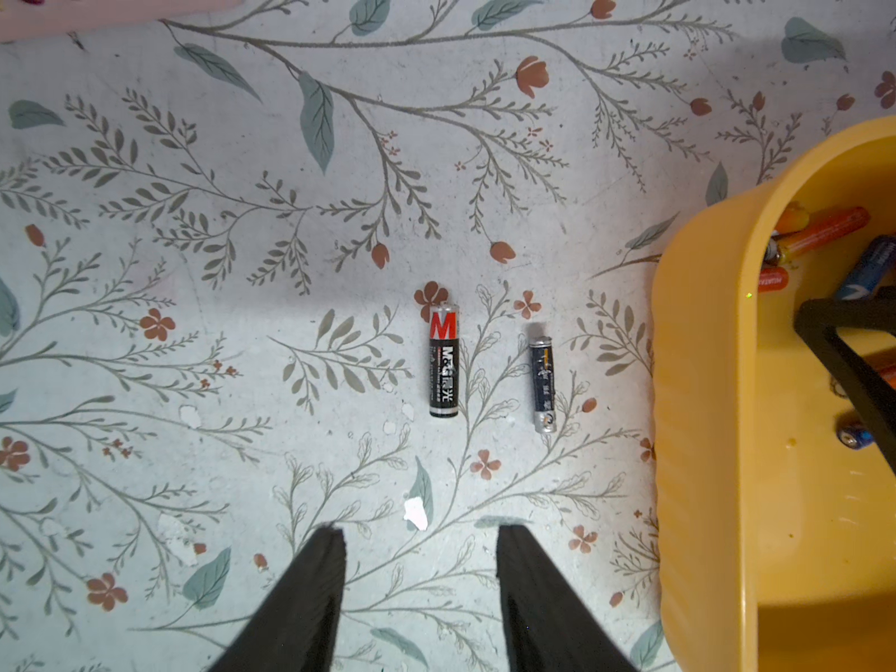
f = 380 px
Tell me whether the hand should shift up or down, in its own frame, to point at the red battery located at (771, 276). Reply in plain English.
For pointing at the red battery located at (771, 276), the required vertical shift in the gripper's own frame is up.
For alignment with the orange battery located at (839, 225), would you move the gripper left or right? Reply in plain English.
With respect to the fingers, the orange battery located at (839, 225) is located on the right.
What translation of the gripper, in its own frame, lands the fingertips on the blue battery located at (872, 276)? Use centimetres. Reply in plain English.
In the end effector's own frame, reaching the blue battery located at (872, 276) takes a move of 20.2 cm right, 3.2 cm up and 10.2 cm forward.
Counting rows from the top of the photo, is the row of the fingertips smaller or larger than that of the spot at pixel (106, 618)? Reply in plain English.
The row number is smaller for the fingertips.
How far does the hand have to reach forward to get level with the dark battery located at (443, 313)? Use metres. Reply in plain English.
Ignoring sideways offset, the dark battery located at (443, 313) is ahead of the fingertips along the gripper's pointing direction by 0.092 m.
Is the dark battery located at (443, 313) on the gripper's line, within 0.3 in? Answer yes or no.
no
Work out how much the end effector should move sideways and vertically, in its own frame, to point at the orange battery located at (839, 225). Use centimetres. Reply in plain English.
The alignment correction needed for the orange battery located at (839, 225) in the gripper frame is 18.7 cm right and 5.1 cm up.
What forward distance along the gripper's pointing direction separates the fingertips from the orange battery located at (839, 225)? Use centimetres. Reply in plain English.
The forward distance from the fingertips along the gripper's axis to the orange battery located at (839, 225) is 11.2 cm.
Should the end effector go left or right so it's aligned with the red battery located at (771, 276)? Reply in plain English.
Relative to my fingers, the red battery located at (771, 276) is on my right.
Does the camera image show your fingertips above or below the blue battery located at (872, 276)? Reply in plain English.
The fingertips appear below the blue battery located at (872, 276) in the camera image.
